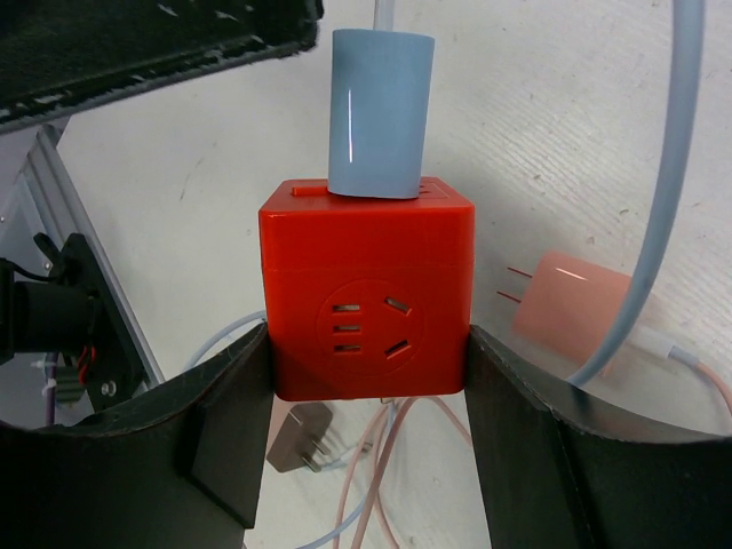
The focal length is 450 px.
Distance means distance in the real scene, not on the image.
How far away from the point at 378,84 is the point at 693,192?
0.508 feet

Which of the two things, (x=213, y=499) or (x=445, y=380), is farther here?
(x=445, y=380)

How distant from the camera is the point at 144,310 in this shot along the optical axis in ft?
1.31

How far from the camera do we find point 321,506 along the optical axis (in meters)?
0.27

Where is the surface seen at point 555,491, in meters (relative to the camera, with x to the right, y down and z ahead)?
(0.029, 0.034, 0.071)

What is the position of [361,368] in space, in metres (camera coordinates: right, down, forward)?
(-0.004, 0.025, 0.132)

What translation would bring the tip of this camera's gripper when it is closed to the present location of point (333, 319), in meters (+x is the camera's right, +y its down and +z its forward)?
(-0.010, -0.007, -0.024)

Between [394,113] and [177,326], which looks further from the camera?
[177,326]

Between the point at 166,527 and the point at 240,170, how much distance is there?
312mm

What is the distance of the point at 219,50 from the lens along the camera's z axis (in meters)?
0.08

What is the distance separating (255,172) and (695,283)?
0.932 ft

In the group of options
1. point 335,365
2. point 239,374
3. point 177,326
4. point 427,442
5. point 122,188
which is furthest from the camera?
point 122,188

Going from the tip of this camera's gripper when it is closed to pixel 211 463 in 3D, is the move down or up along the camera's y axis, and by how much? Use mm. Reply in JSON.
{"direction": "down", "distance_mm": 17}

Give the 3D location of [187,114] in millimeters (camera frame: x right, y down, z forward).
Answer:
(-167, -148, 397)

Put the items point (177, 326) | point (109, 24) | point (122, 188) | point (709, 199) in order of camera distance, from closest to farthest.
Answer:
1. point (109, 24)
2. point (709, 199)
3. point (177, 326)
4. point (122, 188)

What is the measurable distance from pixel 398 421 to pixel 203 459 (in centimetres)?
18.0

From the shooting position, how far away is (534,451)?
81mm

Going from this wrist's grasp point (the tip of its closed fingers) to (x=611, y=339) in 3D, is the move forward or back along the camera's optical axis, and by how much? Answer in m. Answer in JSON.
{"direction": "forward", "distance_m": 0.028}

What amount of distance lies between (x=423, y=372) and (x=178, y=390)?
2.73 inches

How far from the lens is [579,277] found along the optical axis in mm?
185

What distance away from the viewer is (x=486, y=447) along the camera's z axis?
0.378 feet

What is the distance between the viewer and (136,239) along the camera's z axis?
419 mm

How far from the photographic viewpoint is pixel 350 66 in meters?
0.11

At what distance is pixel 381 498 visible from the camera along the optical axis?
251 mm

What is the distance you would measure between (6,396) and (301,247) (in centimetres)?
58.6

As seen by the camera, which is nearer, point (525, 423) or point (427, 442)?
point (525, 423)

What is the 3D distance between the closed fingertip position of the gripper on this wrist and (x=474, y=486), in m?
0.12
